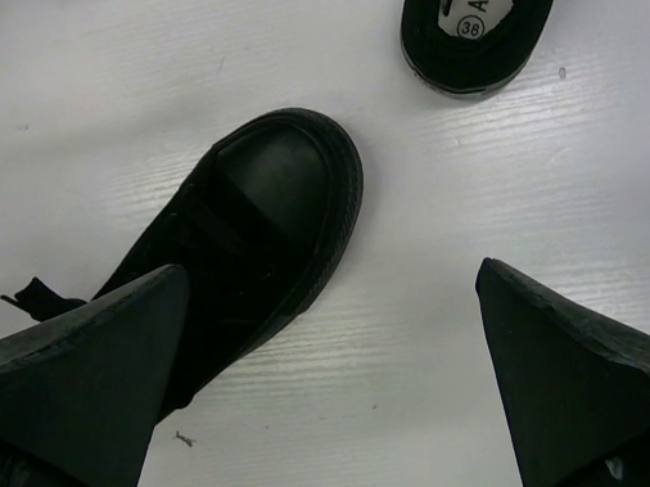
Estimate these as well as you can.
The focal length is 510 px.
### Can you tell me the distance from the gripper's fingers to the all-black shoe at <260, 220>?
That's about 6.3 cm.

